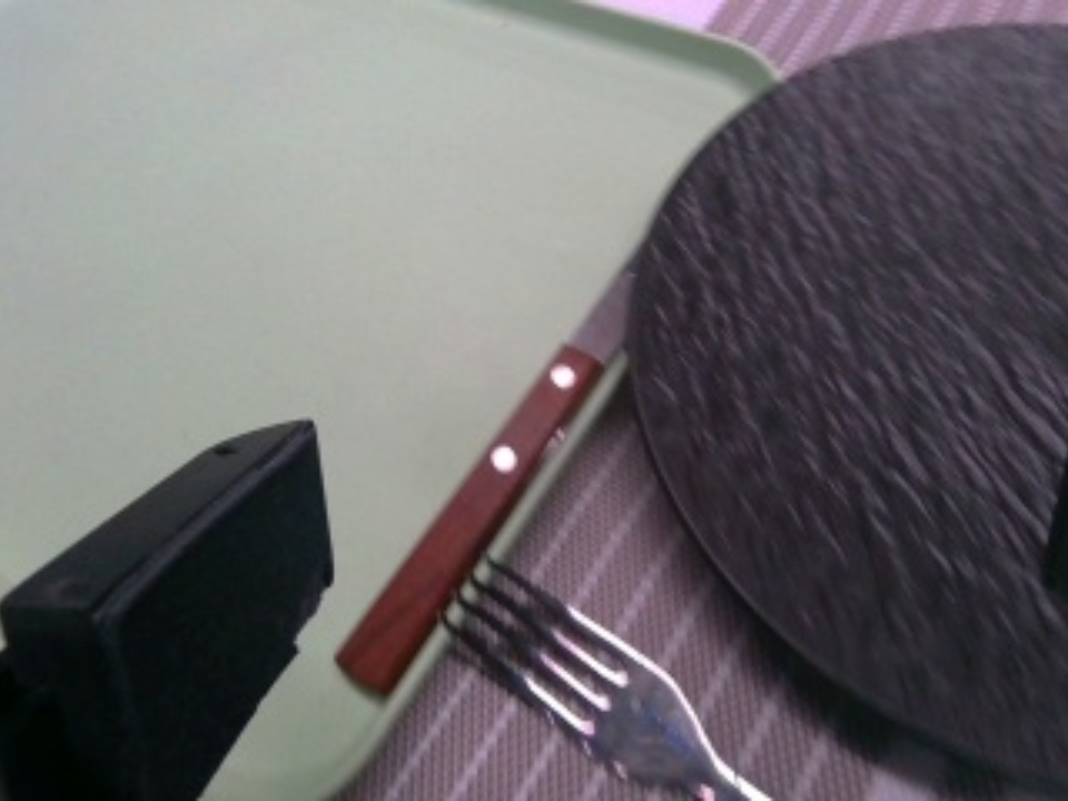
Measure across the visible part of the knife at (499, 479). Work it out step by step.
True size ≈ 1.5 cm
Edge pixels: (476, 463), (520, 493)
Size in the image = √((520 - 476)² + (493 - 463)²) = 53 px
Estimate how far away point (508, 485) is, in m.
0.19
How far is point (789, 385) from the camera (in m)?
0.18
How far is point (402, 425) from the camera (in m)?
0.21
